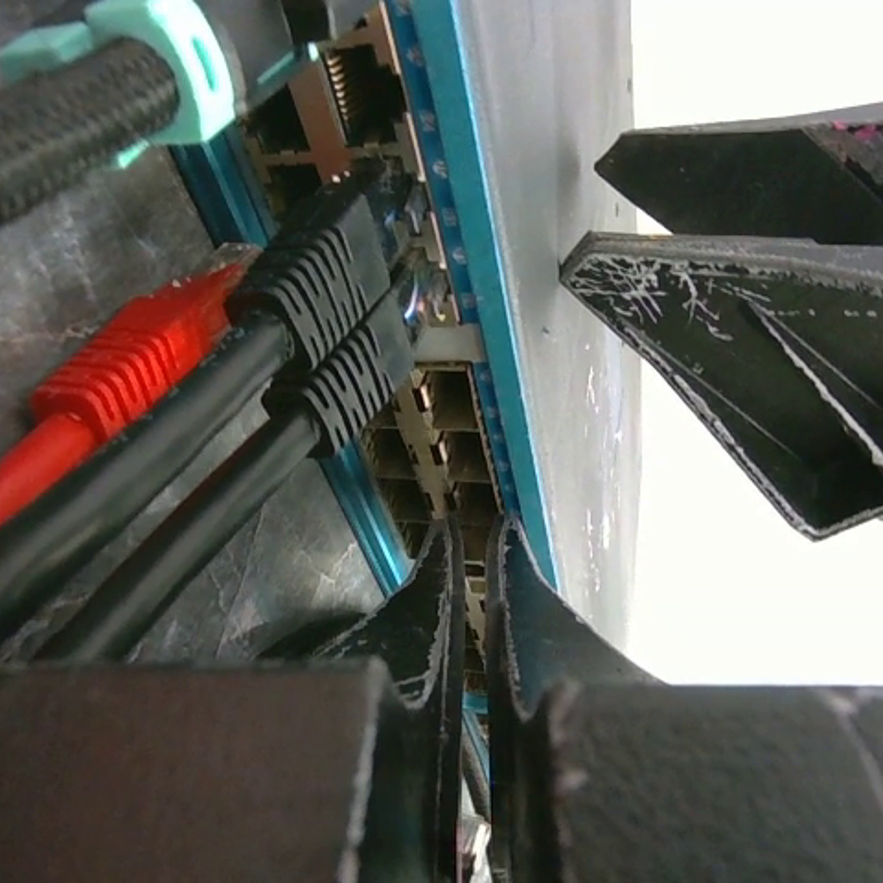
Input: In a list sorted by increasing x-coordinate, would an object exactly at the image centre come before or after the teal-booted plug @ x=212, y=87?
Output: after
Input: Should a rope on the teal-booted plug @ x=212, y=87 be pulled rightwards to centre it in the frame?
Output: yes
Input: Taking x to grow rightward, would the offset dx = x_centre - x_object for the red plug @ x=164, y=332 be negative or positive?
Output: positive
